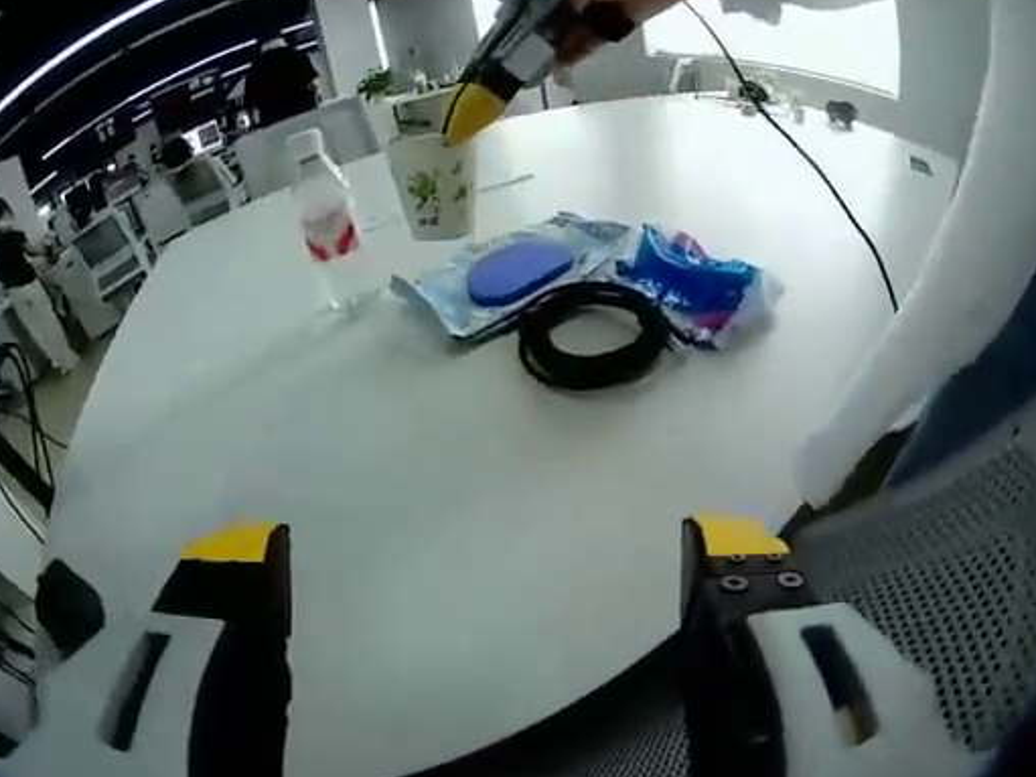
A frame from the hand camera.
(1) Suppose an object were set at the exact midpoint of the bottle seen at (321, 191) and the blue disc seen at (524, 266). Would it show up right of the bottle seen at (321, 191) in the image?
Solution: Yes.
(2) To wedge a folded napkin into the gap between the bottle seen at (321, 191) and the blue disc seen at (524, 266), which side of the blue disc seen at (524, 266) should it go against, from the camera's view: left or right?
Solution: Left.
